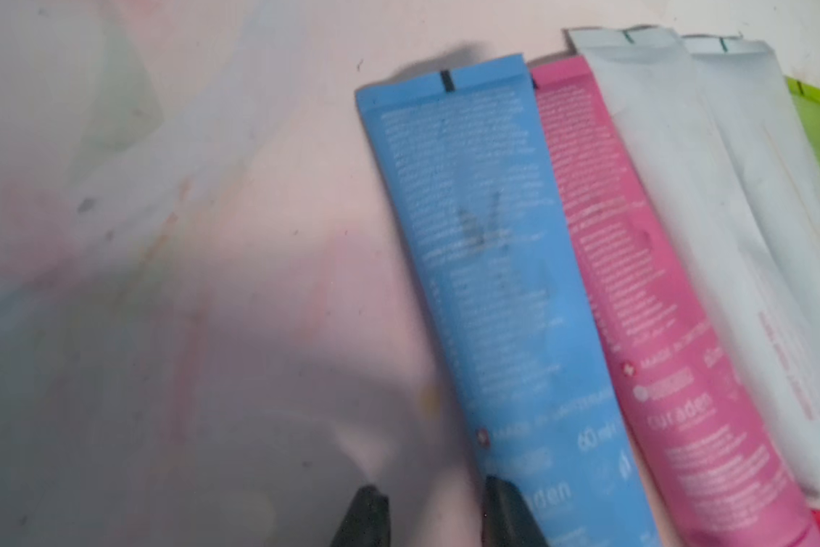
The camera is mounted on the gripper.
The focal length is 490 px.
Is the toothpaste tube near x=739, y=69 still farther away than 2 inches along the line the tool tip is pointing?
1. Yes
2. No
1
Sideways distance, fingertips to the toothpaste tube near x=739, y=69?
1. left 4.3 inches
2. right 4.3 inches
2
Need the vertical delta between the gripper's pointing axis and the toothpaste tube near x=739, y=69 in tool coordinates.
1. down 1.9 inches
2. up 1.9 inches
2
